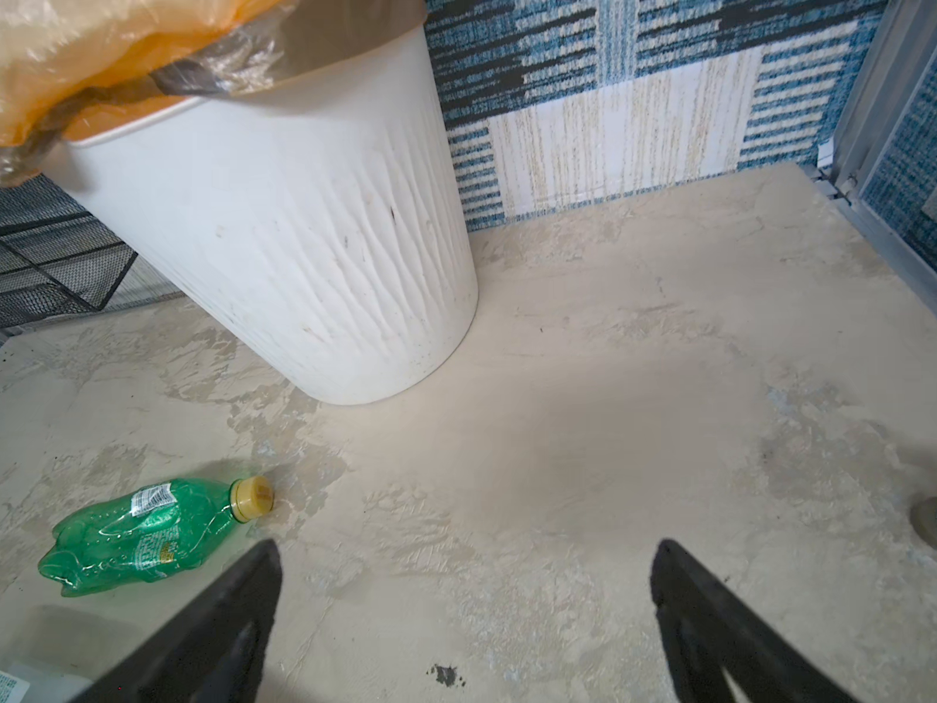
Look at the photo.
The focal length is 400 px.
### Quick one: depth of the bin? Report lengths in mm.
About 226 millimetres.

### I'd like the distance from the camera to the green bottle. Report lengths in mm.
The depth is 302 millimetres.

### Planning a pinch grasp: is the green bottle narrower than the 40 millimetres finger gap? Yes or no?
no

